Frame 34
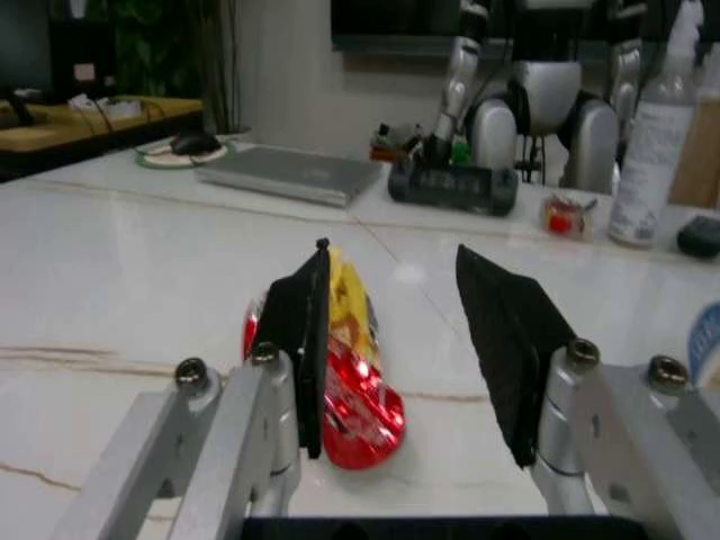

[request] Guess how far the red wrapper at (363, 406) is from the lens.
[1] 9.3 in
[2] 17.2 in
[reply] [1]
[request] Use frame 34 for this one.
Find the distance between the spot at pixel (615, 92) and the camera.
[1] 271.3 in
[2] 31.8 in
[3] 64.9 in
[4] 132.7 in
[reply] [2]
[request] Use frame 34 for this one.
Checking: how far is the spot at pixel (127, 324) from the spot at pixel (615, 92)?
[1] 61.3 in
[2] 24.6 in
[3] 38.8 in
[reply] [3]
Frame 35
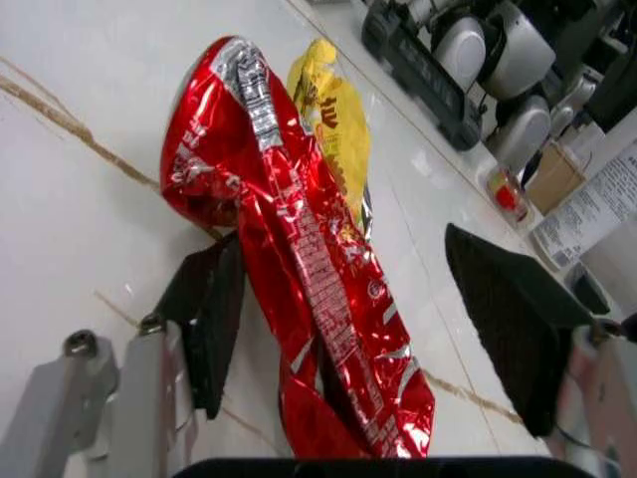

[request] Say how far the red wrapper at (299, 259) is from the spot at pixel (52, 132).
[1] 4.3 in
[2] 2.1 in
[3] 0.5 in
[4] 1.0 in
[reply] [1]
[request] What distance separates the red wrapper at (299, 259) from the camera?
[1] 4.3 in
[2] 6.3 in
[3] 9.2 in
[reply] [1]
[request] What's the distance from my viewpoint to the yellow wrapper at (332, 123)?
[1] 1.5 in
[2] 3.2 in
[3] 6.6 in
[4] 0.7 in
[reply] [3]
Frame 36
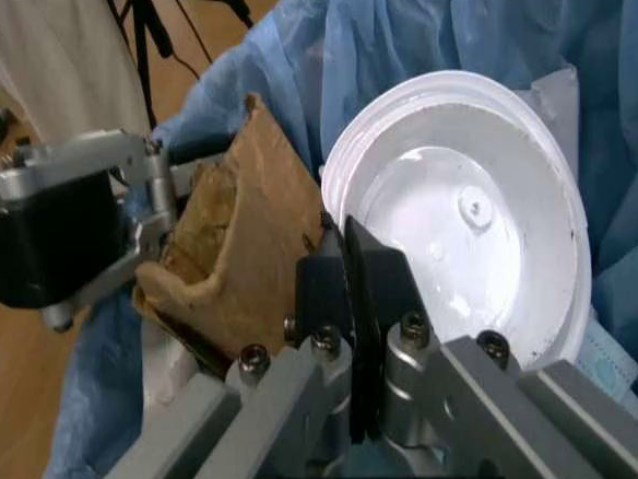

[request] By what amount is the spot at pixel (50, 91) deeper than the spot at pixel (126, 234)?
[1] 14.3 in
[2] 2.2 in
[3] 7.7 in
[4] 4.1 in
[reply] [1]
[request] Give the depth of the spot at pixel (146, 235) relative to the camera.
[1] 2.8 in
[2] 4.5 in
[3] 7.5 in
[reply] [3]
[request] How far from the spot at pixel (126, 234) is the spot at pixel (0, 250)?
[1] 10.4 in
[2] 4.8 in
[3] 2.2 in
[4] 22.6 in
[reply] [3]
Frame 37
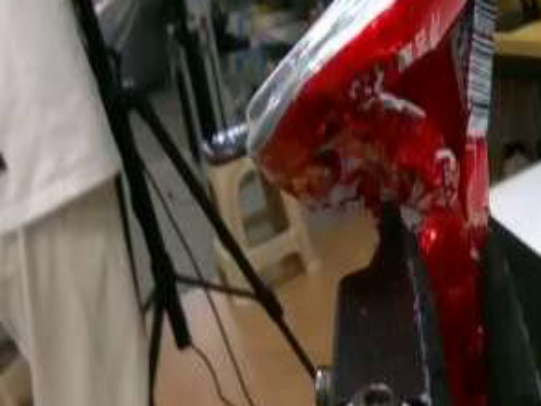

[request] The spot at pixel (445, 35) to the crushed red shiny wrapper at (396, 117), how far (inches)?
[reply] 0.7 in.
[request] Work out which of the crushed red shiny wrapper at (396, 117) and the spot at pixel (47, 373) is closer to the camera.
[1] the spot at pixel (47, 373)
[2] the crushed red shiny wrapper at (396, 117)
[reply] [2]
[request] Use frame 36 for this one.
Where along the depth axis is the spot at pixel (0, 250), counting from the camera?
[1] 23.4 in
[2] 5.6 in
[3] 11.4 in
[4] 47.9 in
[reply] [2]
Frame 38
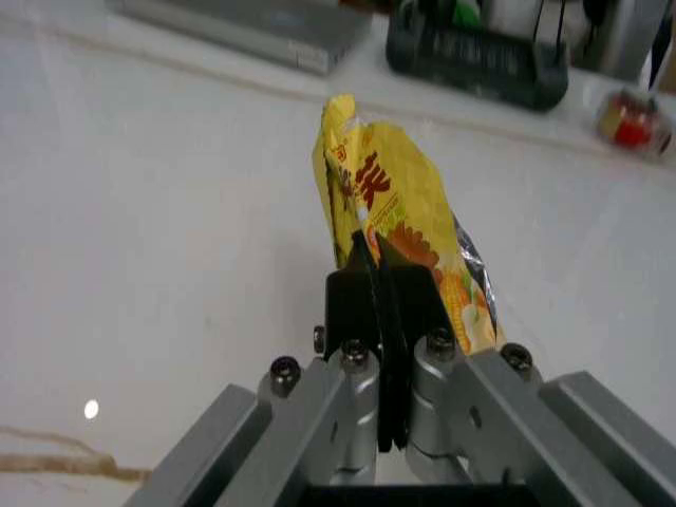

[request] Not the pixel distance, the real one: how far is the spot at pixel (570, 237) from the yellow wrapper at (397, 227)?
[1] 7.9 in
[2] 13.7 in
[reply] [1]
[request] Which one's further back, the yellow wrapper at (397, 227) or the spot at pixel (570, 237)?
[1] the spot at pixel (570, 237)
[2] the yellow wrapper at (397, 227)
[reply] [1]
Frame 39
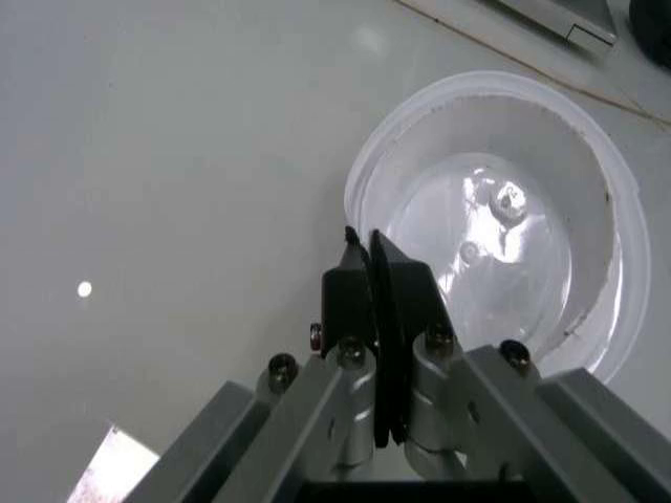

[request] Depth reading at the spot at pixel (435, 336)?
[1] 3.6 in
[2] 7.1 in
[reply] [1]
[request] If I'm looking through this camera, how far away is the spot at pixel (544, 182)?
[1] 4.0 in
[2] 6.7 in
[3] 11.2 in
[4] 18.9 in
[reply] [2]
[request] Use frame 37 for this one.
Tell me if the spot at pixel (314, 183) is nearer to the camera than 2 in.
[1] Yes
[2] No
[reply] [2]
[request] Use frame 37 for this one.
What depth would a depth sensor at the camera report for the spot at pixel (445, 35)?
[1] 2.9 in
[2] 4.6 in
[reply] [2]
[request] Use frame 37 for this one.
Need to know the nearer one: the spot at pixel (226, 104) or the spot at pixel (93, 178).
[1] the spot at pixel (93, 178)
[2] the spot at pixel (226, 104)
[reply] [1]
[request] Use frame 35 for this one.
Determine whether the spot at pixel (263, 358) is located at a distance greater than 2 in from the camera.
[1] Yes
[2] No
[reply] [1]
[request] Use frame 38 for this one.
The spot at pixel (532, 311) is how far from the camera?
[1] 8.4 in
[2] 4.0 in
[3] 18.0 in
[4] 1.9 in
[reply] [1]
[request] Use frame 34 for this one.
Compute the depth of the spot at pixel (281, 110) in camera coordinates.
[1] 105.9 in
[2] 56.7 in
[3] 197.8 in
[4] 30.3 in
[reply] [1]
